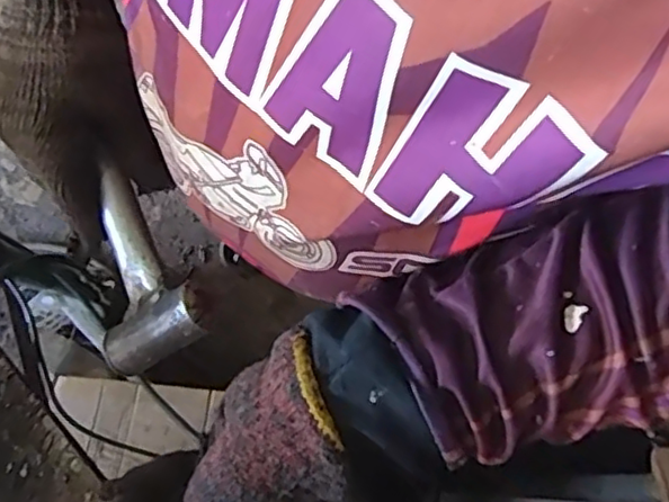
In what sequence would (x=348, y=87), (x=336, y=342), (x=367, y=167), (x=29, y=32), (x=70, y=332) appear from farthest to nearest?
1. (x=70, y=332)
2. (x=29, y=32)
3. (x=336, y=342)
4. (x=367, y=167)
5. (x=348, y=87)

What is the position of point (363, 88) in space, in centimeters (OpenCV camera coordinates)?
(0.9, -5.3, 22.6)

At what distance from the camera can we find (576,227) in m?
0.28

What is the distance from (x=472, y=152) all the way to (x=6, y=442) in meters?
0.29

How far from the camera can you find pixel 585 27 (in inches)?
6.74

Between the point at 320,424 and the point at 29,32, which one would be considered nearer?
the point at 320,424

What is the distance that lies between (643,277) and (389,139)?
108 mm

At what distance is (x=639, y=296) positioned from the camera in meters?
0.27

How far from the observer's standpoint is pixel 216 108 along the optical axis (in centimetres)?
28.2

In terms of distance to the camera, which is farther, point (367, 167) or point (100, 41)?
point (100, 41)

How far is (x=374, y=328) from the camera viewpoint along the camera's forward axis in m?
0.28

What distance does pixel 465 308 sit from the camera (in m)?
0.28

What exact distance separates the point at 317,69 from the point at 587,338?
138 mm

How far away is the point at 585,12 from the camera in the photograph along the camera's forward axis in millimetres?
167

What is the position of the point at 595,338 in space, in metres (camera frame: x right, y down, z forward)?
(0.094, 0.031, 0.266)

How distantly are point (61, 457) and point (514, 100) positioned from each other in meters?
0.29

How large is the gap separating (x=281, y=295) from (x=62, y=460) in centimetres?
89.7

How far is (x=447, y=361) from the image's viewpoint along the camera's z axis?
10.65 inches

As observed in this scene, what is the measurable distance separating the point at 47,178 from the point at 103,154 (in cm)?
3.3

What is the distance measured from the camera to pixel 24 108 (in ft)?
1.17

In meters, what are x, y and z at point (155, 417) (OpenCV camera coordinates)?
(-0.248, 0.228, 0.955)

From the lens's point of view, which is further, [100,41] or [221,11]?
[100,41]

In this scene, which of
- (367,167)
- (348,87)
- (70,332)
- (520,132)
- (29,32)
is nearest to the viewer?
(520,132)
